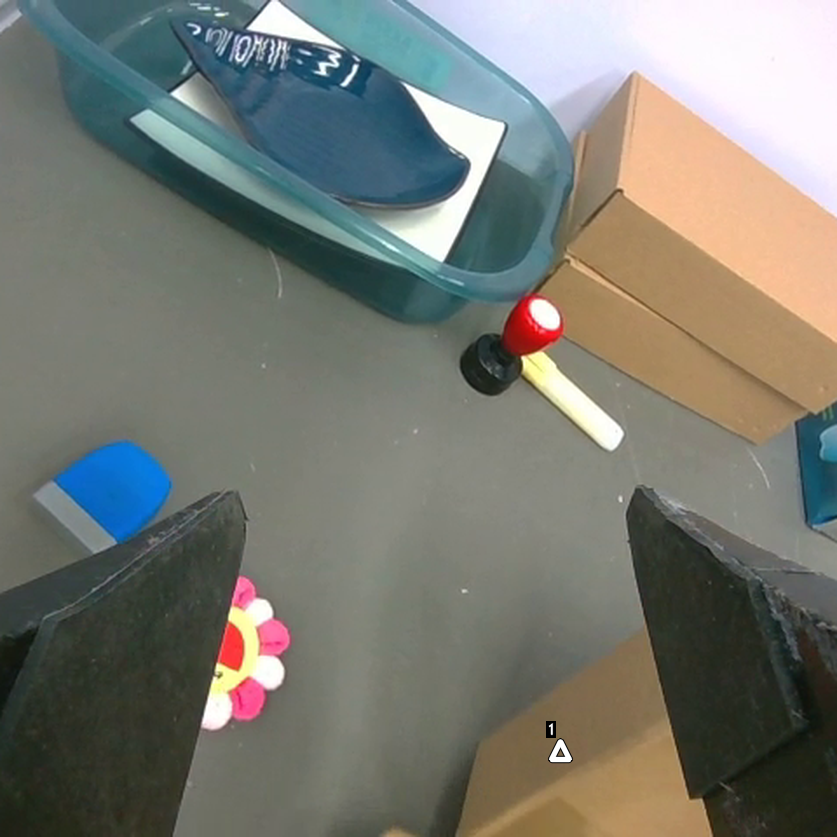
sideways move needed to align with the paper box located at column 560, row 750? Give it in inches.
2.2 to the right
